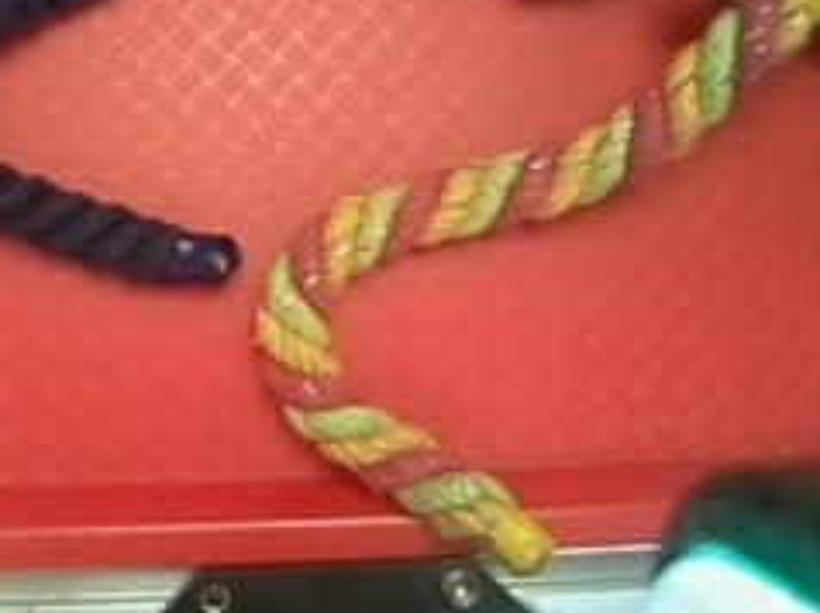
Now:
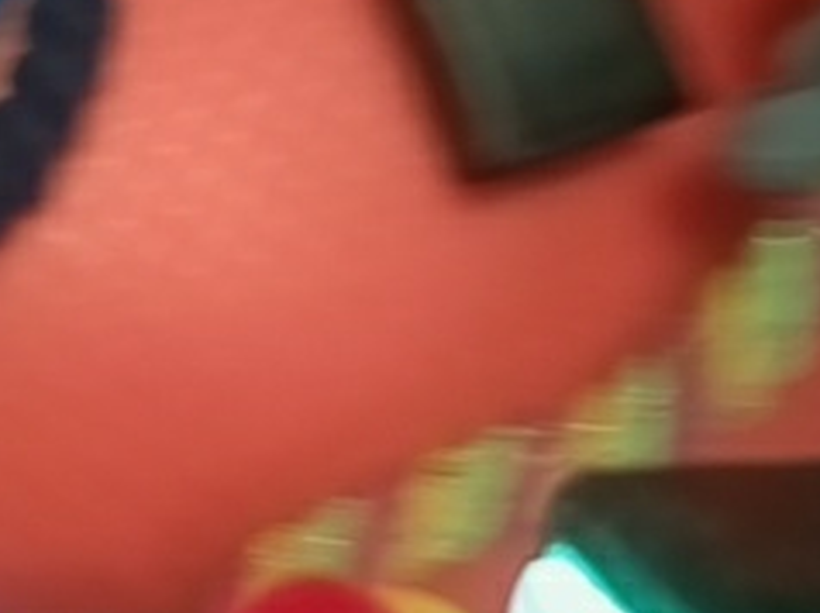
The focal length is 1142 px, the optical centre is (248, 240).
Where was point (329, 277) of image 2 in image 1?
[407, 35]
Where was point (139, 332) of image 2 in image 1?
[268, 47]
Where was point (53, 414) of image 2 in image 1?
[198, 92]
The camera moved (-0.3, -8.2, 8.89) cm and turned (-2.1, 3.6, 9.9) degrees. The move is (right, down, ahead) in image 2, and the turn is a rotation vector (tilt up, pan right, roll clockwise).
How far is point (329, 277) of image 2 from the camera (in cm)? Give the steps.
Same point in image 1: (407, 35)
Lens distortion: small
Corrected for the turn = (407, 35) rotated by (2.1, -3.6, -9.9) degrees = (294, -25)
Disparity in y = -25 - 277 = -302 px
Pixels from centre = -25 - 240 = -265 px
Depth = (focal length * move down - pixels from centre * move ahead) / disparity = (1142 * (-8.2) - (-265) * 8.89) / (-302) = (-9364.4 - (-2355.85)) / (-302) = -7008.55 / (-302) = 23.2 cm
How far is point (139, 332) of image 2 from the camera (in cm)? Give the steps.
Same point in image 1: (268, 47)
Lens distortion: small
Corrected for the turn = (268, 47) rotated by (2.1, -3.6, -9.9) degrees = (159, 9)
Disparity in y = 9 - 332 = -323 px
Pixels from centre = 9 - 240 = -231 px
Depth = (focal length * move down - pixels from centre * move ahead) / disparity = (1142 * (-8.2) - (-231) * 8.89) / (-323) = (-9364.4 - (-2053.59)) / (-323) = -7310.81 / (-323) = 22.6 cm
